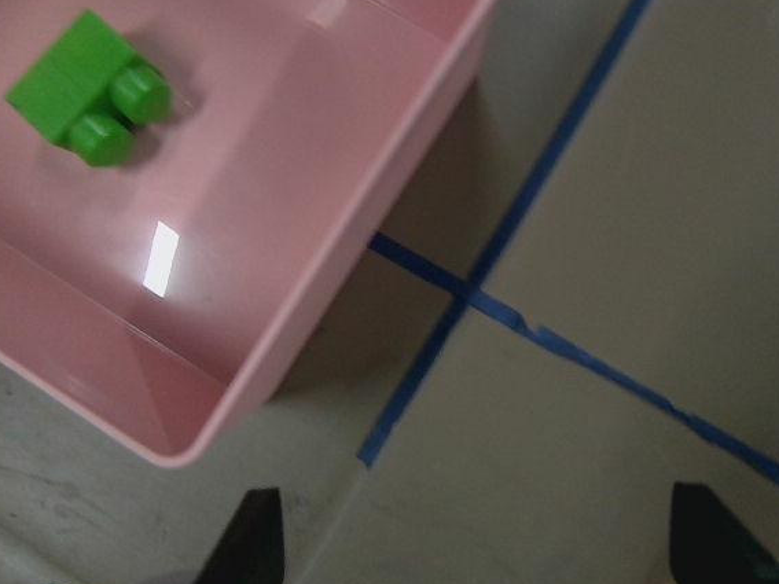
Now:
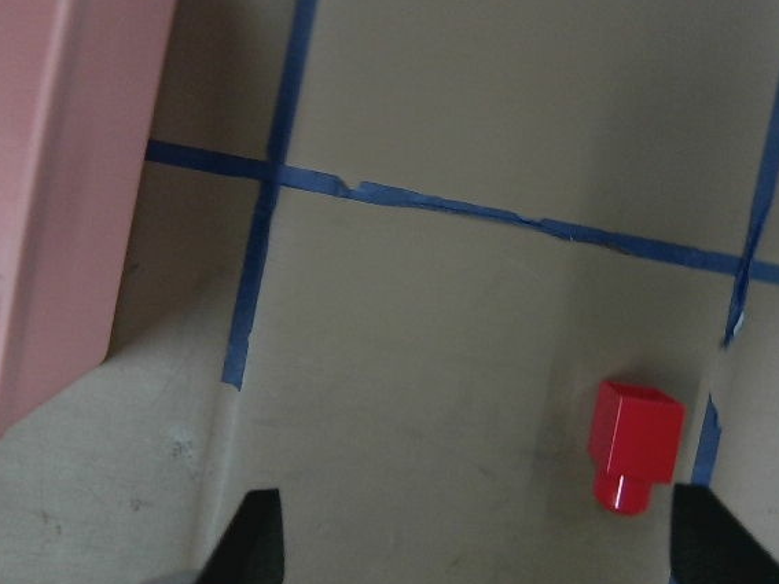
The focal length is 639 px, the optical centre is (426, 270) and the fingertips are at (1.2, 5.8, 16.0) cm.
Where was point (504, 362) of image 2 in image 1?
[615, 534]
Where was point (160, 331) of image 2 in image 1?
[321, 393]
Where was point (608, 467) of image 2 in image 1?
out of view
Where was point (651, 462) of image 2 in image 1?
out of view
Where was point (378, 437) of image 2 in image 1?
[474, 560]
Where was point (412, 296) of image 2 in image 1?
[550, 442]
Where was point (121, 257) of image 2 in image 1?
[317, 318]
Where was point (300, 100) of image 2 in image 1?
[511, 240]
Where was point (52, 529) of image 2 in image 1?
[159, 532]
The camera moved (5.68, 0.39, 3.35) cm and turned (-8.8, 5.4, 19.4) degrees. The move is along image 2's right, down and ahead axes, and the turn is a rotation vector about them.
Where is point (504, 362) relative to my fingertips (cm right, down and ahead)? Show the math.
Same point in image 1: (615, 534)
Lens distortion: small
With the camera's turn undone = (615, 534) rotated by (8.8, -5.4, -19.4) degrees = (601, 360)
Shift in x = 601 - 504 = 97 px
Pixels from centre = 601 - 426 = 175 px
Depth = (focal length × move right - pixels from centre × move ahead) / shift = (639 × 5.68 - 175 × 3.35) / 97 = (3629.52 - 586.25) / 97 = 3043.27 / 97 = 31.4 cm
Right of the camera = (x - centre x) × depth / focal length = (504 - 426) × 31.4 / 639 = 3.8 cm
Down from the camera = (y - centre y) × depth / focal length = (362 - 270) × 31.4 / 639 = 4.5 cm
From the fingertips = (right, down, depth) - fingertips = (3.8, 4.5, 31.4) - (1.2, 5.8, 16.0) = (2.6, -1.3, 15.4) cm
Between the fingers? no
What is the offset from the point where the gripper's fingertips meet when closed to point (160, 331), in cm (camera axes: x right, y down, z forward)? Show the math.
Same point in image 1: (321, 393)
Lens distortion: small
With the camera's turn undone = (321, 393) rotated by (8.8, -5.4, -19.4) degrees = (293, 334)
Shift in x = 293 - 160 = 133 px
Pixels from centre = 293 - 426 = -133 px
Depth = (focal length × move right - pixels from centre × move ahead) / shift = (639 × 5.68 - (-133) × 3.35) / 133 = (3629.52 - (-445.55)) / 133 = 4075.07 / 133 = 30.6 cm
Right of the camera = (x - centre x) × depth / focal length = (160 - 426) × 30.6 / 639 = -12.7 cm
Down from the camera = (y - centre y) × depth / focal length = (331 - 270) × 30.6 / 639 = 2.9 cm
From the fingertips = (right, down, depth) - fingertips = (-12.7, 2.9, 30.6) - (1.2, 5.8, 16.0) = (-13.9, -2.9, 14.6) cm
Between the fingers? no
